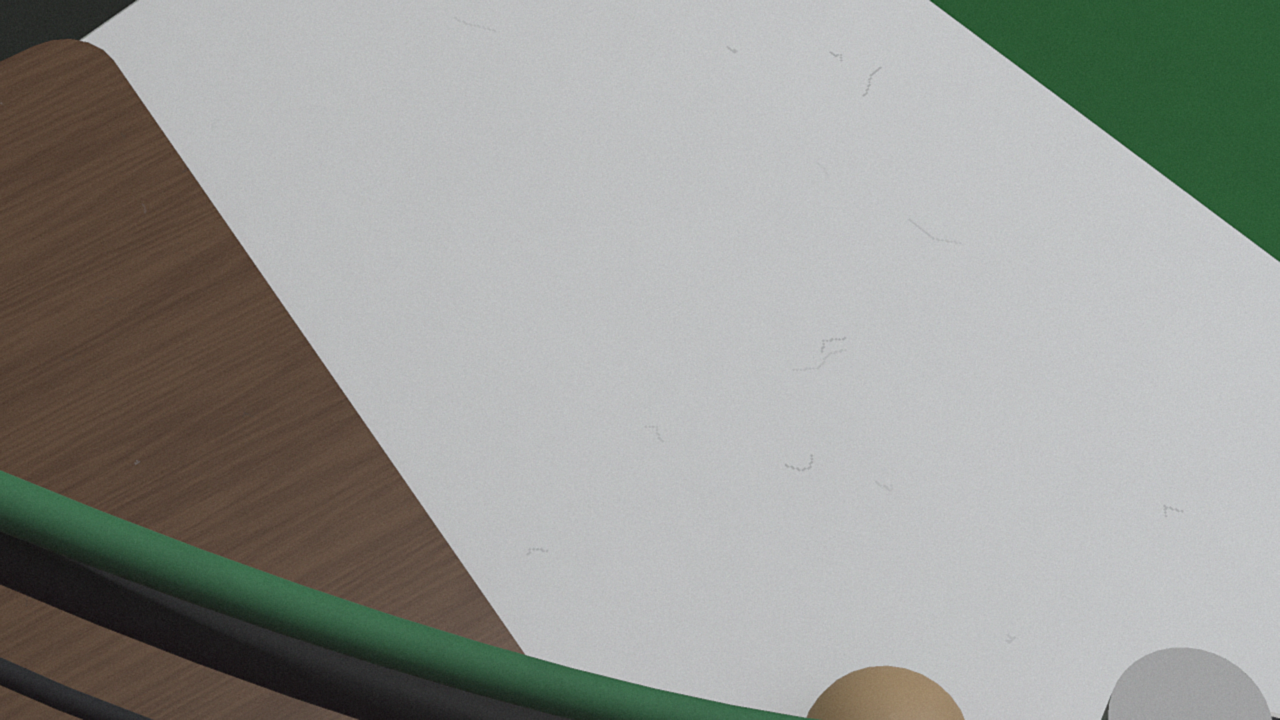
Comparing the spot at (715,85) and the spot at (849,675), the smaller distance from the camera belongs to the spot at (849,675).
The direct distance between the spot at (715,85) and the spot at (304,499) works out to 17.0 cm.
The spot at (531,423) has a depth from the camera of 67.9 cm.
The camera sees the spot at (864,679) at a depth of 60.4 cm.
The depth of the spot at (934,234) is 71.2 cm.
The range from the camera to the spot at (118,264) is 70.0 cm.
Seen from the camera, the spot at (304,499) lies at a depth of 66.4 cm.
